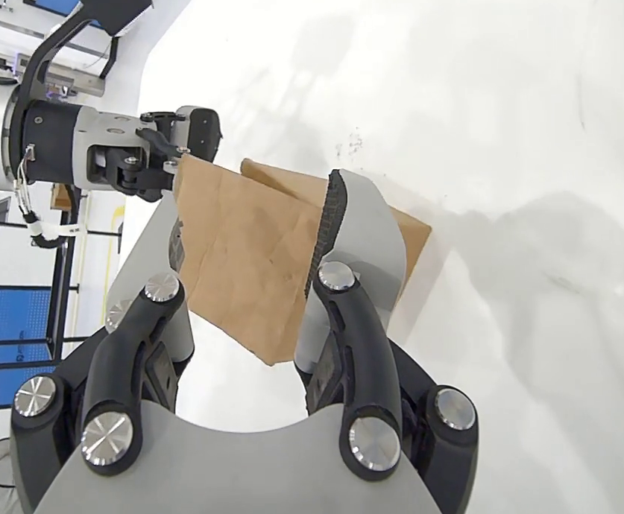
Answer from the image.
Query: In this photo, does the spot at pixel (21, 258) lie less than 600 cm from the point the shot was taken from? Write 1 for yes and 0 for no.
Result: 1
Query: Say how far the spot at pixel (319, 439) is from the spot at pixel (25, 433). [centimetres] Answer in a sentence.
Result: Measured point to point, the spot at pixel (319, 439) and the spot at pixel (25, 433) are 5.2 cm apart.
Query: Distance of the spot at pixel (568, 283) from the lens, in centimetres? Tell me briefly.
Result: The depth of the spot at pixel (568, 283) is 16.6 cm.
Query: The spot at pixel (25, 433) is how far from the camera, in centimetres? Answer in a sentence.
Result: The camera is separated from the spot at pixel (25, 433) by 6.2 cm.
Query: Who is nearer to the camera, the spot at pixel (437, 137) or the spot at pixel (155, 325)? Answer in a sentence.
Result: The nearer to the camera, of the spot at pixel (437, 137) and the spot at pixel (155, 325), is the spot at pixel (155, 325).
Query: which of the spot at pixel (527, 74) and the spot at pixel (319, 439) does the camera see from farther away
Answer in a sentence.
Result: Of the spot at pixel (527, 74) and the spot at pixel (319, 439), the one with the larger depth is the spot at pixel (527, 74).
